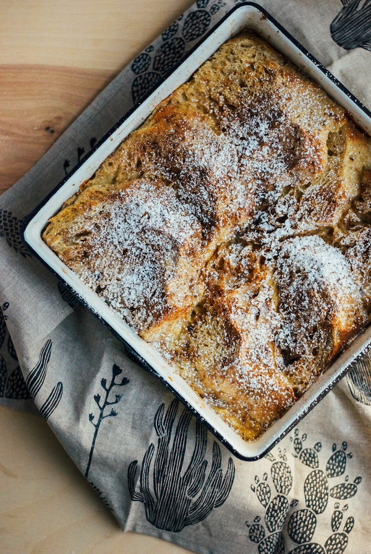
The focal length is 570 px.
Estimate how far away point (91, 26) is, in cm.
48.2
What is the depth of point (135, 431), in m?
0.464
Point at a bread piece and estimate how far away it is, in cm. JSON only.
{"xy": [134, 252], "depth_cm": 42.1}
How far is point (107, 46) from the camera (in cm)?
48.3
